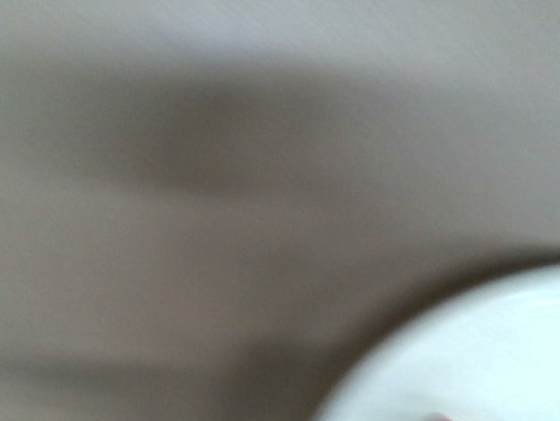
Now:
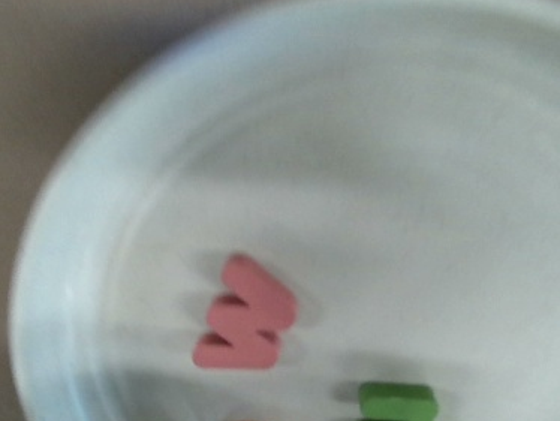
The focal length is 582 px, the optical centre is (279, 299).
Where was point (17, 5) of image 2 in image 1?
[288, 241]
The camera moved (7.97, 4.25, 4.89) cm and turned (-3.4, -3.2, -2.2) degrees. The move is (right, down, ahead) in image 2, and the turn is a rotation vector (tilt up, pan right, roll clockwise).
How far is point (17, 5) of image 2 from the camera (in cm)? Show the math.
Same point in image 1: (288, 241)
Lens distortion: small
Corrected for the turn = (288, 241) rotated by (3.4, 3.2, 2.2) degrees = (324, 207)
Disparity in x = 324 − 17 = 307 px
Pixels from centre = 324 − 279 = 45 px
Depth = (focal length × move right − pixels from centre × move ahead) / disparity = (582 × 7.97 − 45 × 4.89) / 307 = (4638.54 − 220.05) / 307 = 4418.49 / 307 = 14.4 cm
